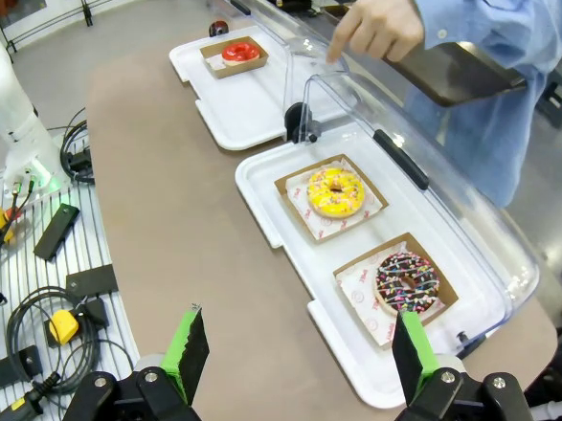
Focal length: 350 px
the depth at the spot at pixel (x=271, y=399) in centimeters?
40.3
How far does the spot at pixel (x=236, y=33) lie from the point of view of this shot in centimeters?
87.5
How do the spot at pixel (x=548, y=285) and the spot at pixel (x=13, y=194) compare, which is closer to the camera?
spot at pixel (x=13, y=194)
